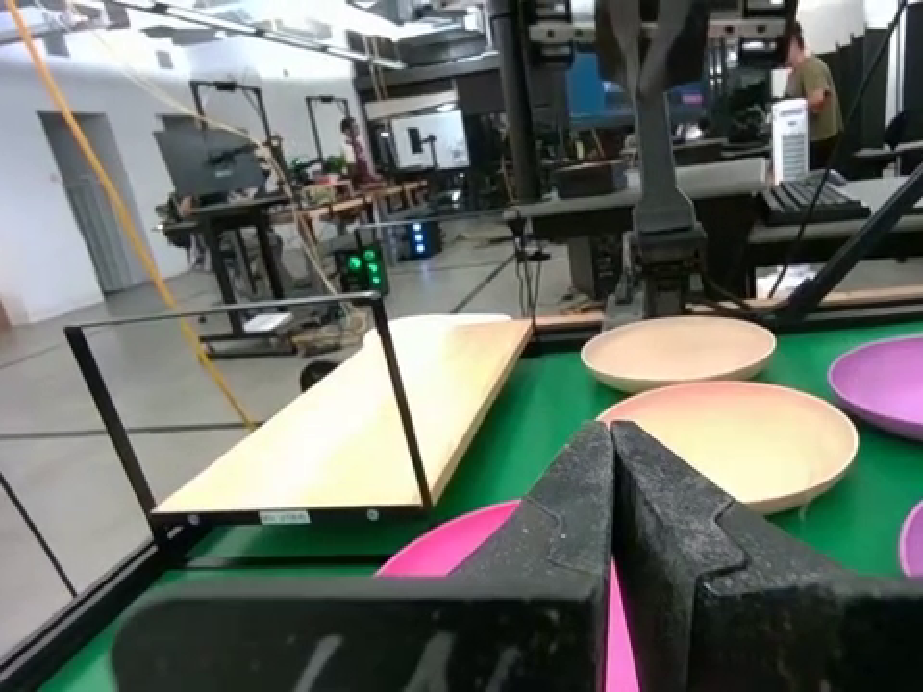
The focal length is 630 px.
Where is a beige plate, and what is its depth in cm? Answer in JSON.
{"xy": [662, 352], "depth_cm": 67.6}
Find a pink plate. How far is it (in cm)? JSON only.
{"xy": [441, 548], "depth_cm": 38.4}
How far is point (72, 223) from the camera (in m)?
5.237
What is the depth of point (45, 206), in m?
5.089
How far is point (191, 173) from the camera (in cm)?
361.4
